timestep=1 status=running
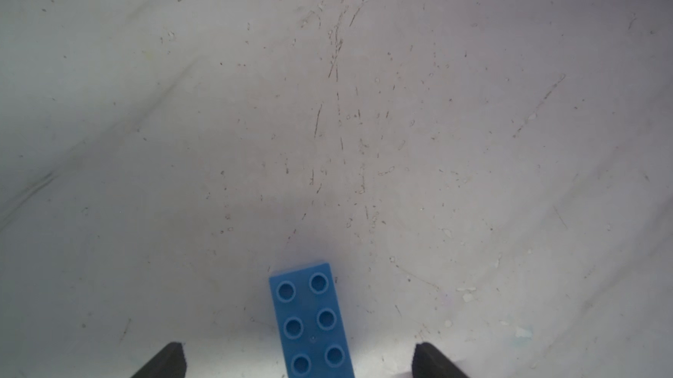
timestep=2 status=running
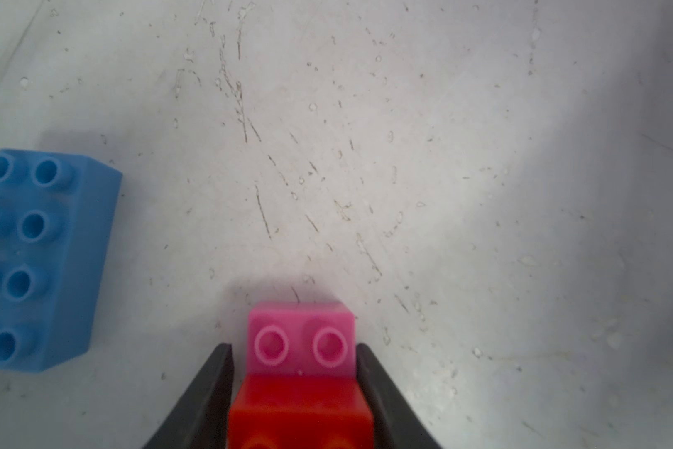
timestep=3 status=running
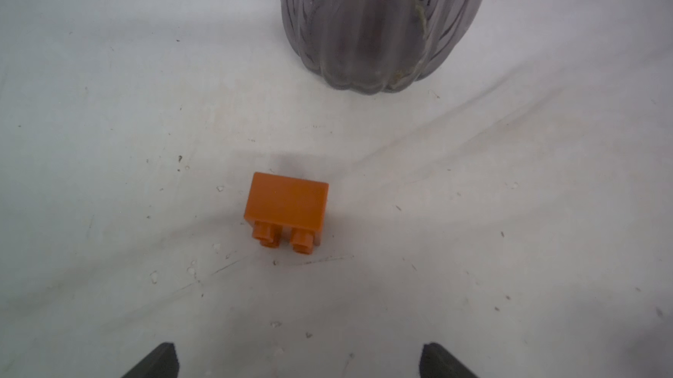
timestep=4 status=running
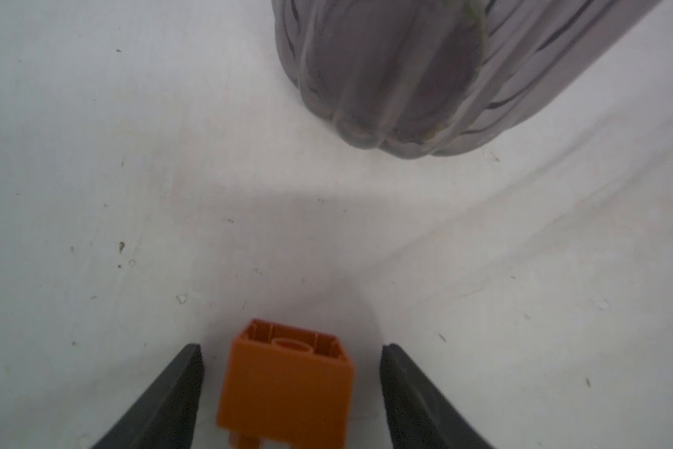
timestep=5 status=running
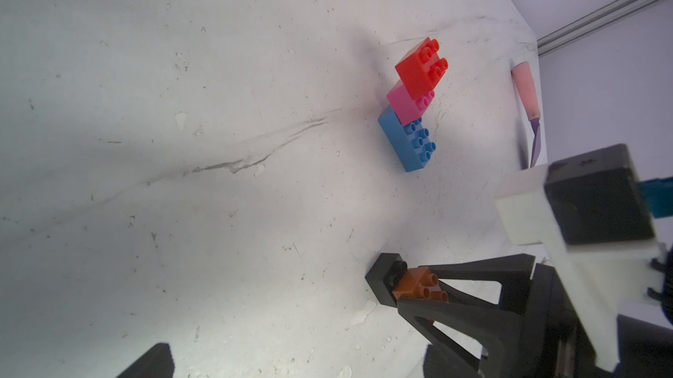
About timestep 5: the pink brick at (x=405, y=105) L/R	Right
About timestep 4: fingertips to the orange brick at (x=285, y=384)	0.024 m
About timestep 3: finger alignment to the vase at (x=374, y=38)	Right: 0.034 m / up: 0.102 m
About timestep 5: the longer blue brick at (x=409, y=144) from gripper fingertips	0.219 m
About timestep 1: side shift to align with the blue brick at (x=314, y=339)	Right: 0.006 m
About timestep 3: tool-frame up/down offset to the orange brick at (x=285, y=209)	Up: 0.042 m
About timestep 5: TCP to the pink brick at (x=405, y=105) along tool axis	0.183 m
